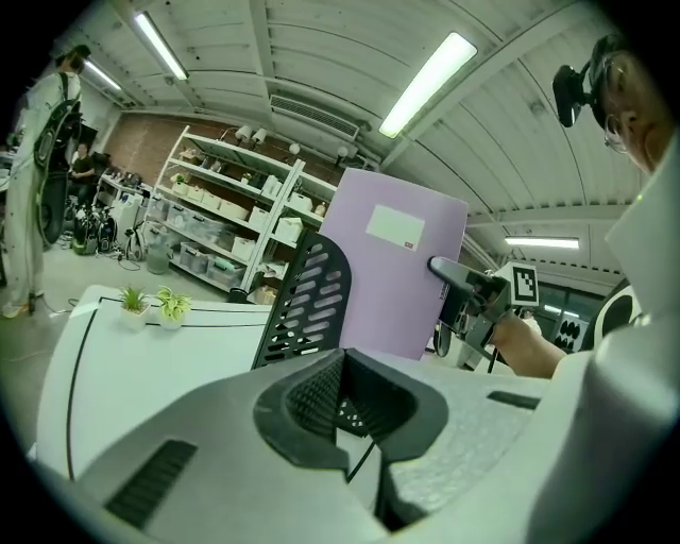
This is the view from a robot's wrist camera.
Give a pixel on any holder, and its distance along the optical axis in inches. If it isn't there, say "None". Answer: (308, 302), 10 inches
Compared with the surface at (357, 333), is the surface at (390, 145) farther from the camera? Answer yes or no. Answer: yes
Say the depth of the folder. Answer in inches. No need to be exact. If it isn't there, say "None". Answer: Depth: 9 inches.
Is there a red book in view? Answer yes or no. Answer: no
